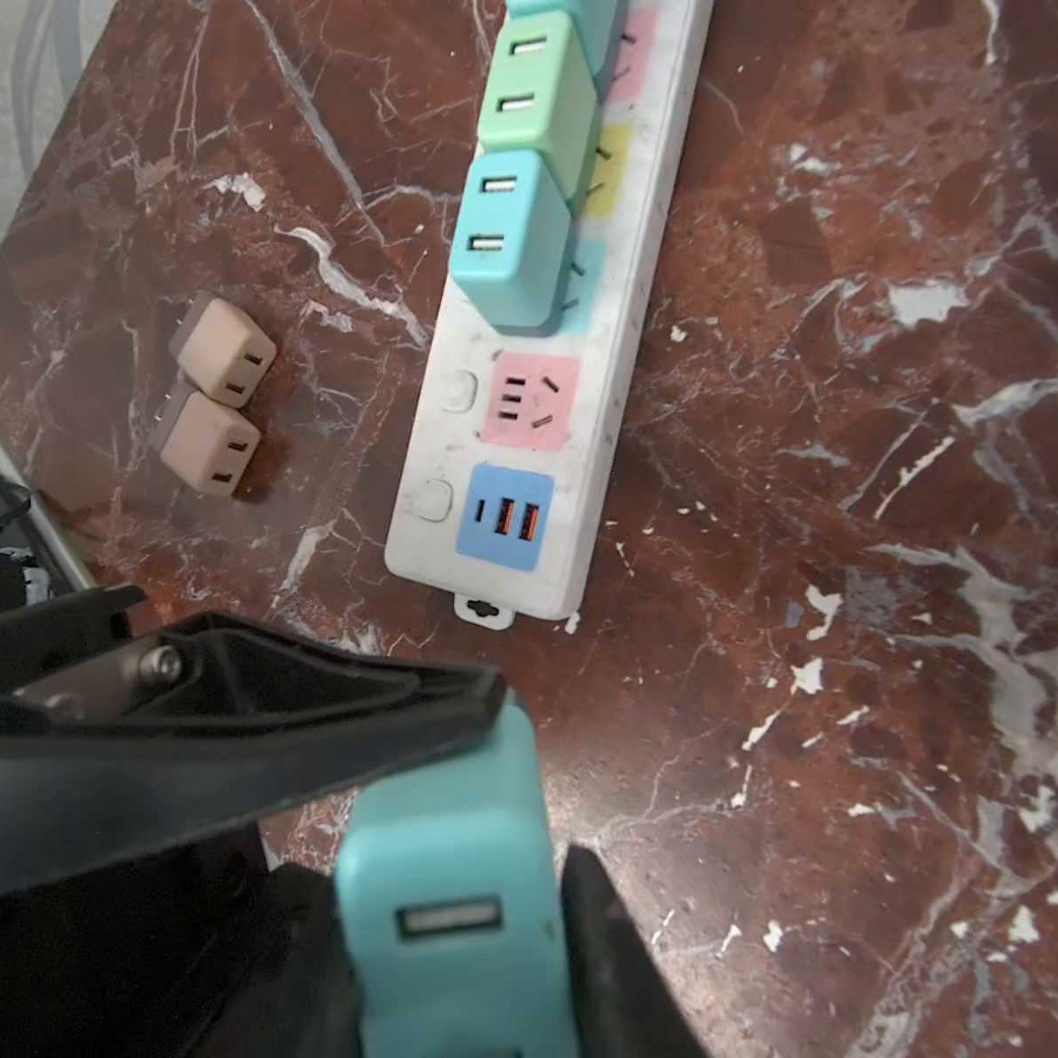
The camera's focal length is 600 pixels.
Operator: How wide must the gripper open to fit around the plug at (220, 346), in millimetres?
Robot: 50 millimetres
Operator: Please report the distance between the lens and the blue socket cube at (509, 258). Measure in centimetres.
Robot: 18.6 centimetres
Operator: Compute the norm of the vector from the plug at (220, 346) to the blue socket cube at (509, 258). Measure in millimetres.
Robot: 186 millimetres
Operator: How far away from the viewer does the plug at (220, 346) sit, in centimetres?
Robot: 30.9 centimetres
